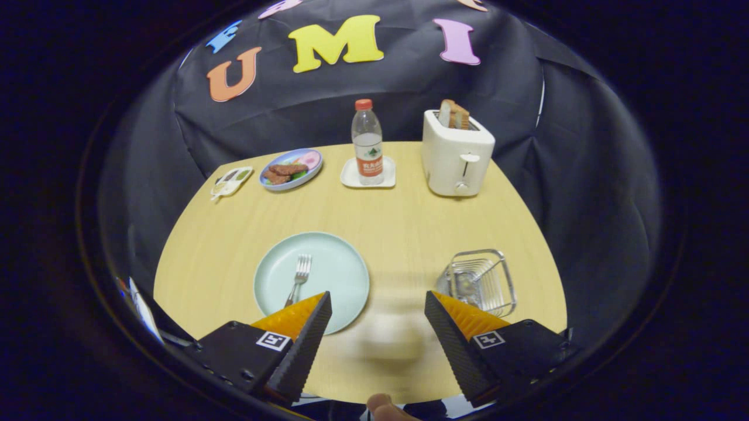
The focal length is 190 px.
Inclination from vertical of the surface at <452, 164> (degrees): 1
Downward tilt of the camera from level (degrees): 48
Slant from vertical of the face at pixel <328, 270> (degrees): 88
